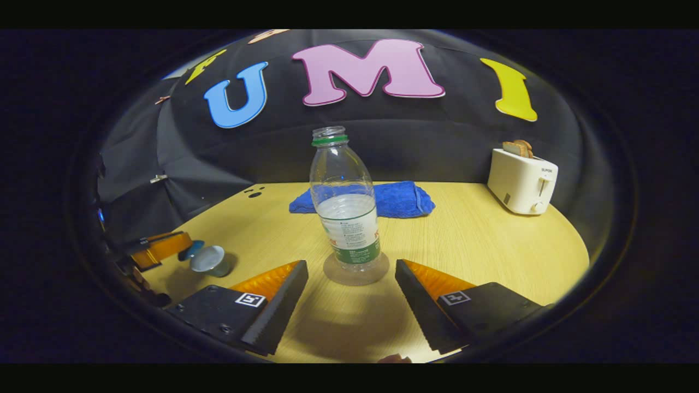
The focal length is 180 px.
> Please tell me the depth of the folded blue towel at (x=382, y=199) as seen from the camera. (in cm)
44.7
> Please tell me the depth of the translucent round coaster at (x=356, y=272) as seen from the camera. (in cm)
24.0
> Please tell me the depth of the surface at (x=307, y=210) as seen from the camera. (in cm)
45.7
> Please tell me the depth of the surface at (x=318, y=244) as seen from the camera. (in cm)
33.5
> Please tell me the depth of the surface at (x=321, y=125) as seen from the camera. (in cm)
45.4
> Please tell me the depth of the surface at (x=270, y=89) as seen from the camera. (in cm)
37.6
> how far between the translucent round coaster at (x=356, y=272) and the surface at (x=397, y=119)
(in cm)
41.7
